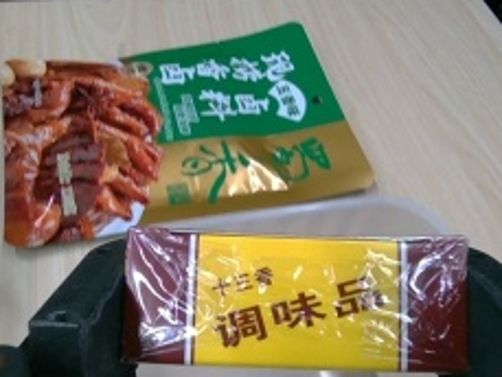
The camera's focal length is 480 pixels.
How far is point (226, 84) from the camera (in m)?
0.349
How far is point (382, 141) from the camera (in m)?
0.347
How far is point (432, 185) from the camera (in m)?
0.330
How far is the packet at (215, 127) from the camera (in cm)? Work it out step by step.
True span ≈ 22.9 cm
Endpoints: (5, 155), (340, 111)
Apparent span = √((340 − 5)² + (155 − 111)²) = 338 px
Depth = focal length × true span ÷ apparent span = 480 × 22.9 ÷ 338 = 32.5 cm
